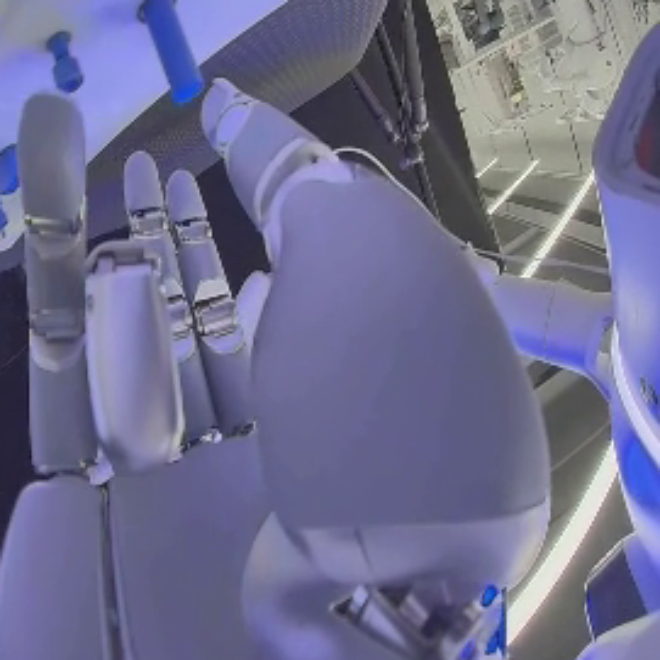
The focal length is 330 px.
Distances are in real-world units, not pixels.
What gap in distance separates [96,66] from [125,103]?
6.8 cm

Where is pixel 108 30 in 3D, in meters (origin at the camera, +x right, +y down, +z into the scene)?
(-0.101, -0.107, 0.099)

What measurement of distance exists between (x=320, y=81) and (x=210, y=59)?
1.112 feet

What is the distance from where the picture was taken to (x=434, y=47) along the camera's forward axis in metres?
1.091

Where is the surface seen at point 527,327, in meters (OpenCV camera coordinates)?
(0.283, 0.009, 0.435)

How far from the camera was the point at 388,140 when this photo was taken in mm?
644

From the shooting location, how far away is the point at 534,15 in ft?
7.083

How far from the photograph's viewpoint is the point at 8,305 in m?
0.603

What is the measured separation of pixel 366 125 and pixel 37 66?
660 millimetres

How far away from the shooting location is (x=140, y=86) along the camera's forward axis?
16.8 centimetres

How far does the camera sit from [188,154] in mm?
421

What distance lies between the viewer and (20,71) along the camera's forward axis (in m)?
0.080

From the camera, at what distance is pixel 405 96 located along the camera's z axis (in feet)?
1.977

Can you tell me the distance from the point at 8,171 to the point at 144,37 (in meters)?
0.103

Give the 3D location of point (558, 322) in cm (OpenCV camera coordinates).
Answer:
(31.6, 0.7, 40.3)

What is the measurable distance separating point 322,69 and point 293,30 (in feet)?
0.660

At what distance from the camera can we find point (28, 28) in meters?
0.064
